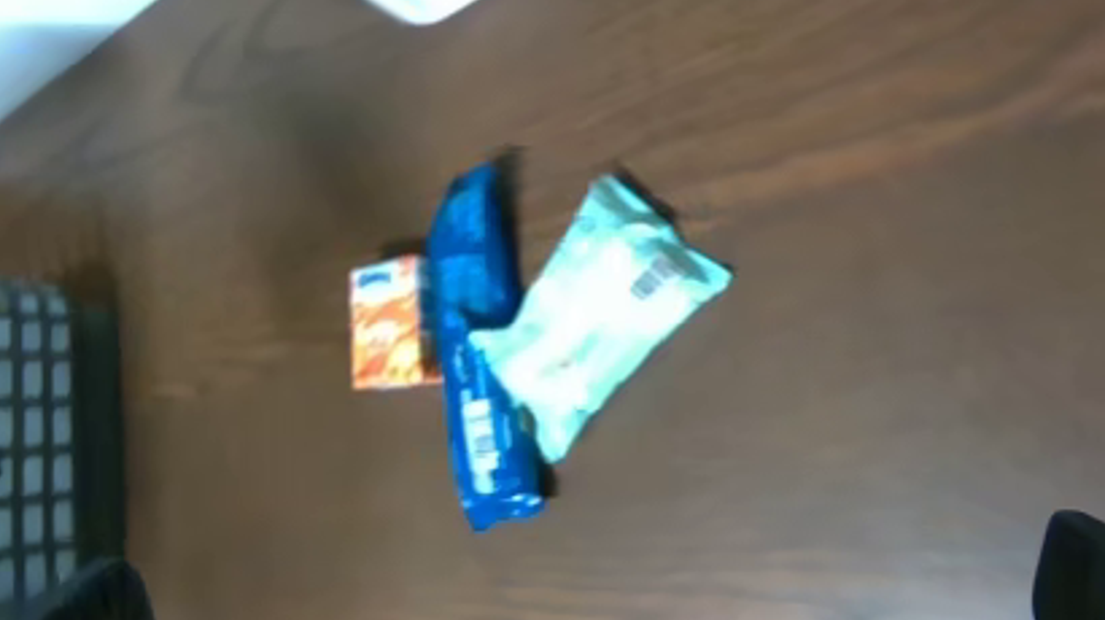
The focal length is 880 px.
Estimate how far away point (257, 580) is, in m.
0.601
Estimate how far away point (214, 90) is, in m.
0.686
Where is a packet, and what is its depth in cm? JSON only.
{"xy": [626, 281], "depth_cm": 41.5}
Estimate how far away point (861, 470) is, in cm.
37.4
